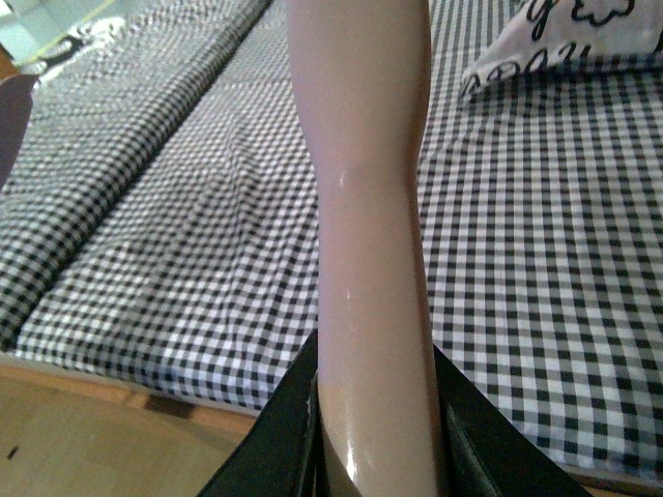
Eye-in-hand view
pixel of the smooth pink handle: (363,207)
true distance the spot at pixel (279,66) to the spot at pixel (370,26): 99cm
camera depth of the spot at pixel (367,266): 8cm
